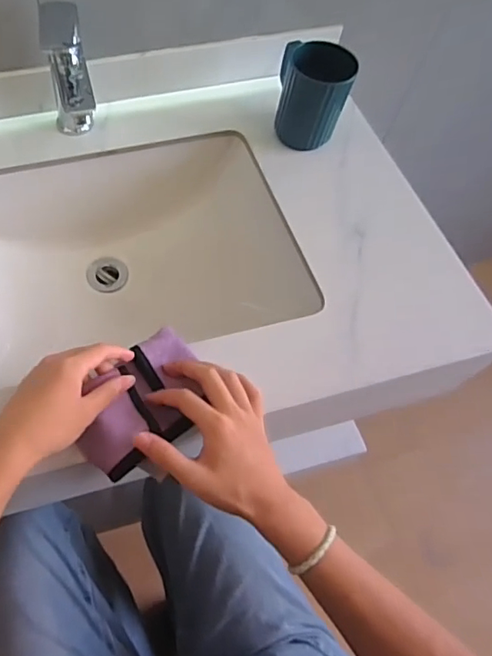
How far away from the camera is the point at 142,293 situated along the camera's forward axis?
2.410 feet

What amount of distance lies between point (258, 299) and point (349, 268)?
0.12 metres

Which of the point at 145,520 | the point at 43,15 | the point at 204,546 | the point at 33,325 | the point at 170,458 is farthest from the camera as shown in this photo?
the point at 145,520

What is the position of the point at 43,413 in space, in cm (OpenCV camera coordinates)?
(-17.2, 7.2, 41.8)

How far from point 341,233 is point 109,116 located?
0.36 meters

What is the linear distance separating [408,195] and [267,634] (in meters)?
0.56

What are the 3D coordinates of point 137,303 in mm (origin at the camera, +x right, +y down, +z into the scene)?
(-160, -36, 728)

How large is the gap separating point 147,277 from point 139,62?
30.1 cm

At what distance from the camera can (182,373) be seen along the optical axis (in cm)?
50.1

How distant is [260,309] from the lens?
25.91 inches

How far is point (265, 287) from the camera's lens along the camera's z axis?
66.3 centimetres

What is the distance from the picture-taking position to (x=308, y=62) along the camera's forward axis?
0.62 metres

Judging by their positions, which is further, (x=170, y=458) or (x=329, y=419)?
(x=329, y=419)

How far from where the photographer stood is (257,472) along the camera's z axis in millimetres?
456

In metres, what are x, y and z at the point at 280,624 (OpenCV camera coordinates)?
(0.036, 0.347, 0.640)

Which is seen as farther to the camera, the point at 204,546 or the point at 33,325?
the point at 204,546

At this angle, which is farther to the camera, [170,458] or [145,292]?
[145,292]

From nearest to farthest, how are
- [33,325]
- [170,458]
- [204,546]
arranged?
[170,458] < [33,325] < [204,546]

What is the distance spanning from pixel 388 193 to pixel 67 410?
18.96 inches

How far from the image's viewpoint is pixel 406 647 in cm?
41.1

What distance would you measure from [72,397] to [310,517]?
0.23m

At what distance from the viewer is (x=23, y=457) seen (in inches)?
15.89

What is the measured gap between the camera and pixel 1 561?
2.127 feet
